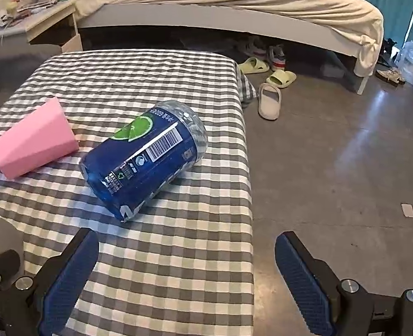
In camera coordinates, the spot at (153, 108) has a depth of 23.0 cm.
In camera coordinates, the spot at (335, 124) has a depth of 120.2 cm.
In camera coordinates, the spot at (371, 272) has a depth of 70.3 cm.
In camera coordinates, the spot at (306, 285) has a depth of 8.3 cm.
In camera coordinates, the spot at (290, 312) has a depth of 63.0 cm.
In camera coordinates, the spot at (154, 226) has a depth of 22.3 cm.
